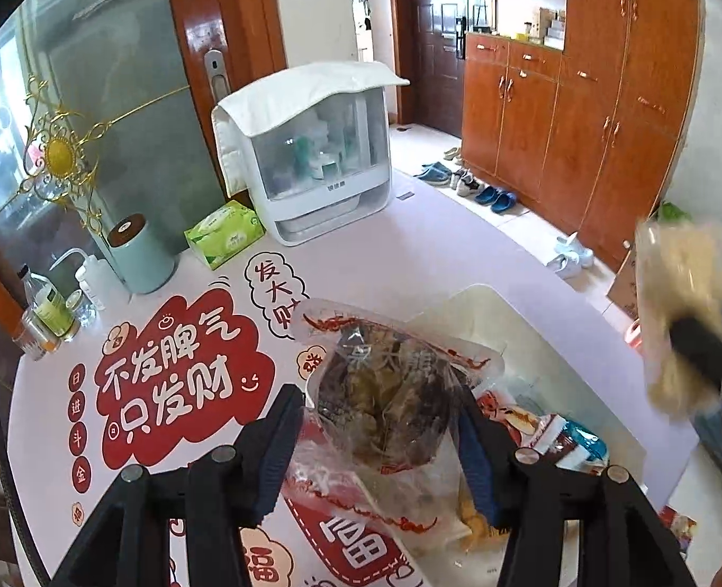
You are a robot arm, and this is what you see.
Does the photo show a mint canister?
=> Yes.
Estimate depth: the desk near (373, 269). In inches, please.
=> About 20.7in.
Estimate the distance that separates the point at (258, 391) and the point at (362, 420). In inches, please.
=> About 13.3in.
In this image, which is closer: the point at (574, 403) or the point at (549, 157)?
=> The point at (574, 403).
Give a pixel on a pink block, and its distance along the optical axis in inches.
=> Pink block not visible.
